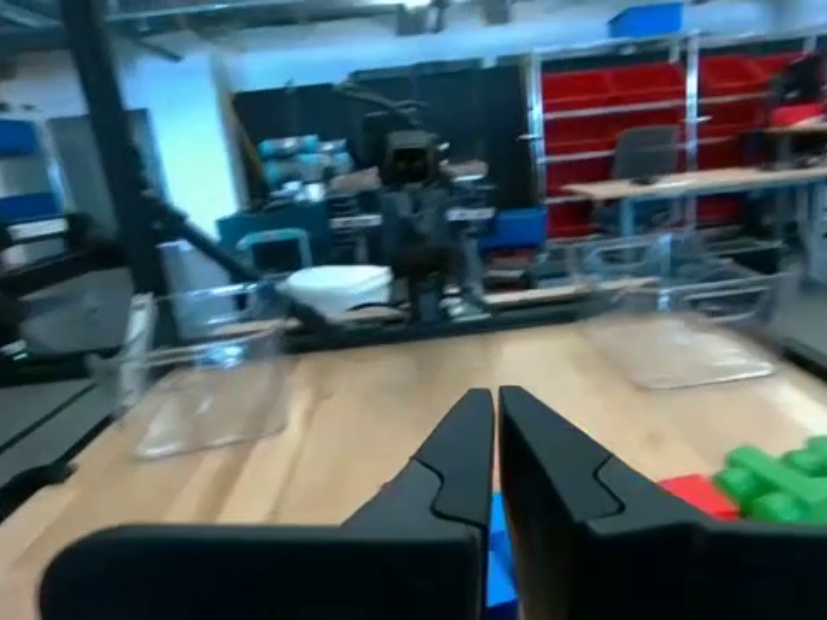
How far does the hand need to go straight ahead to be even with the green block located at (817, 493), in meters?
About 0.175 meters, forward only.

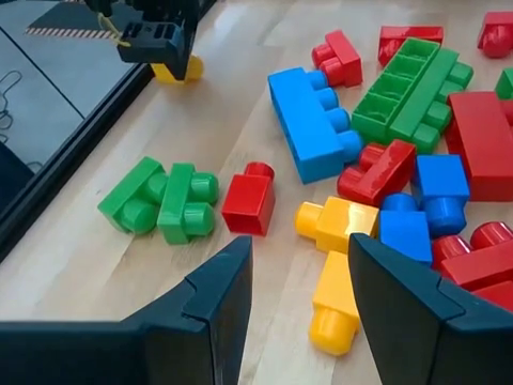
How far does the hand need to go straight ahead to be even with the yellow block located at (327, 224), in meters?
About 0.127 meters, forward only.

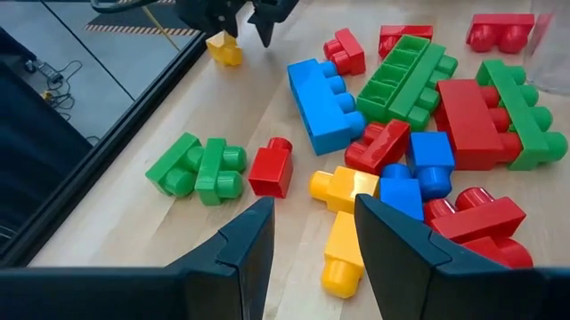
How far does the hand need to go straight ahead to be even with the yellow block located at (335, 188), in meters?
About 0.129 meters, forward only.

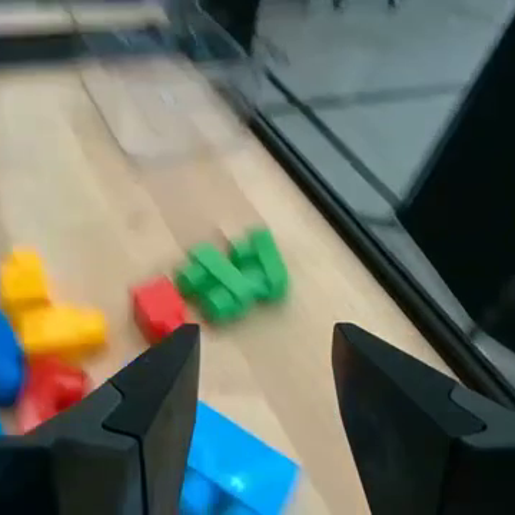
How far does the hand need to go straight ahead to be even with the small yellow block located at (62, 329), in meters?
About 0.185 meters, forward only.

